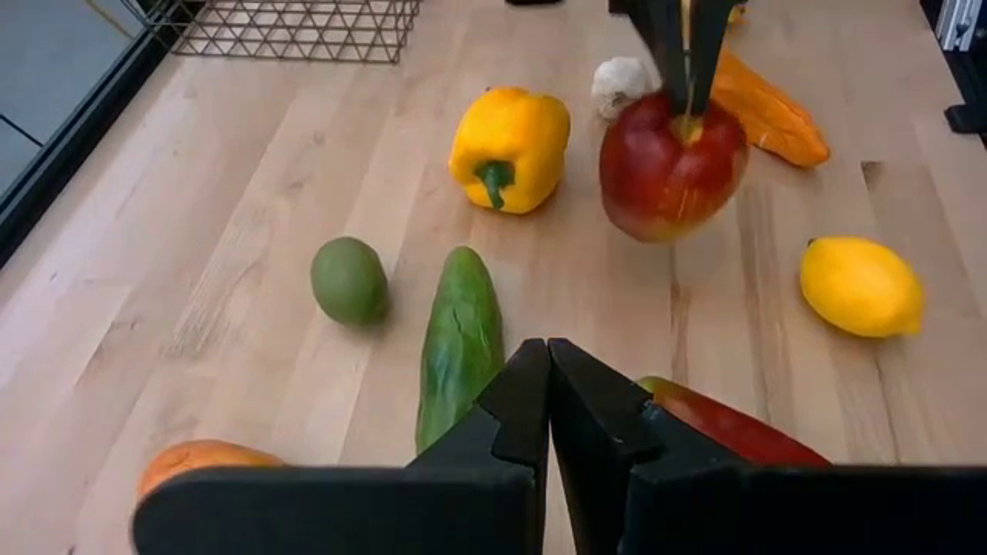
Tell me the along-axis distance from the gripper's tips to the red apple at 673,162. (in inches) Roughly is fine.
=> ~6in
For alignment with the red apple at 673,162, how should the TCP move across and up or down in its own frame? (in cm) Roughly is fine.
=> right by 8cm, up by 3cm
